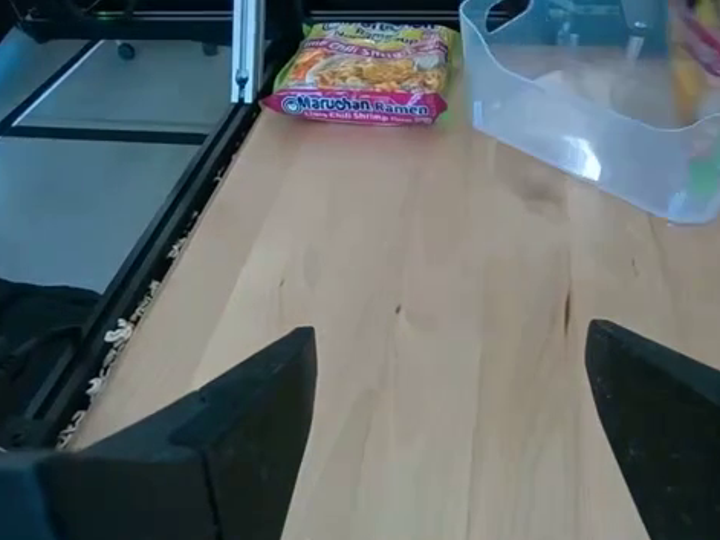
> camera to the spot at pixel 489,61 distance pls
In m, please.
0.313
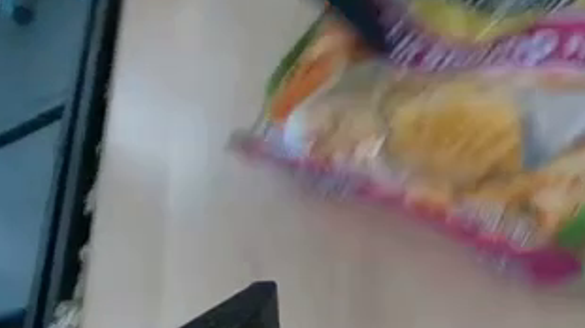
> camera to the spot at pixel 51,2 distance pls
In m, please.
2.445
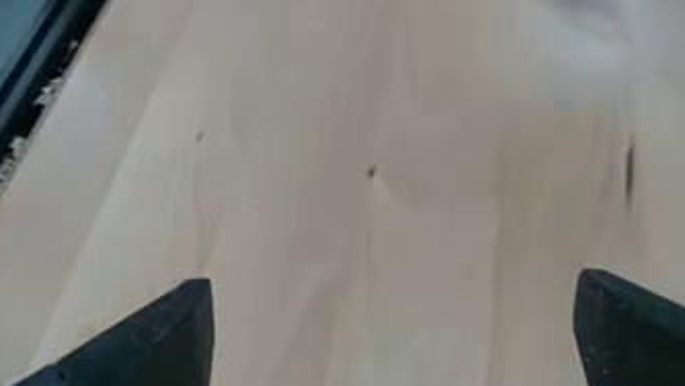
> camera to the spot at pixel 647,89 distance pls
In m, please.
0.253
